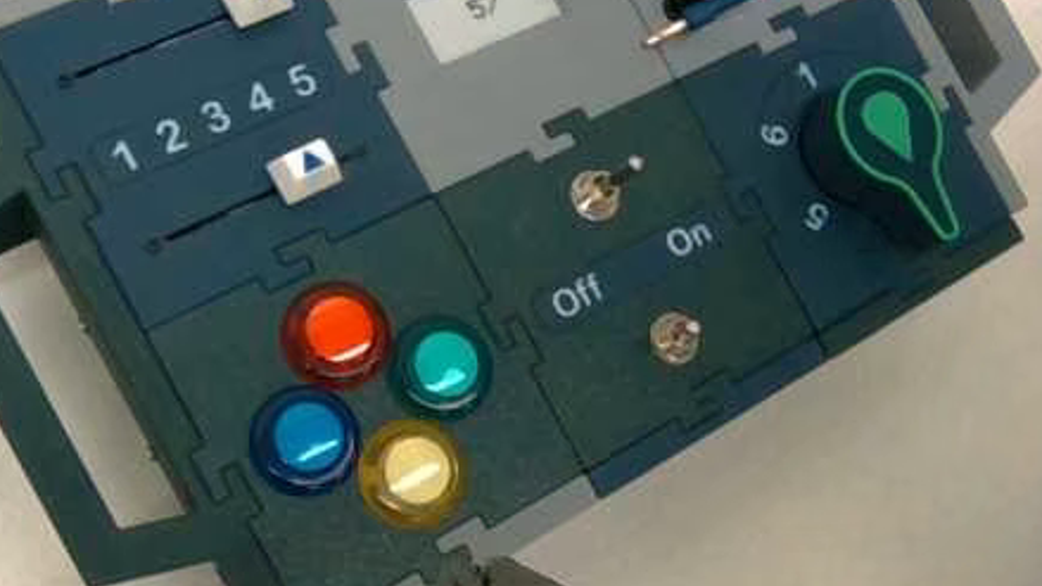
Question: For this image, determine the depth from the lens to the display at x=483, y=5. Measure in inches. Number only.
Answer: 13.5

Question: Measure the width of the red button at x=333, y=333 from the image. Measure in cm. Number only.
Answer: 3.3

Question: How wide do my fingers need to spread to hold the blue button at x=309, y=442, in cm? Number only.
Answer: 3.2

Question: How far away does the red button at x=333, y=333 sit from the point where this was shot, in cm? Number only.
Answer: 30.5

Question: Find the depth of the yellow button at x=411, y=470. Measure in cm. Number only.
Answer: 30.4

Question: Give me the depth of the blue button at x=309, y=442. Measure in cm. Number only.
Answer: 29.8

